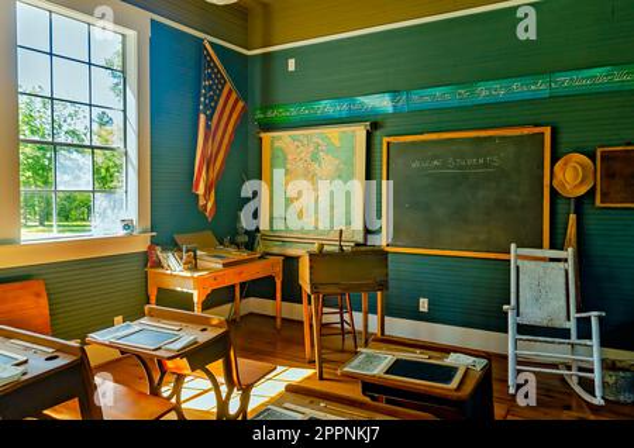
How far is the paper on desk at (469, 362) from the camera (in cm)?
224.9
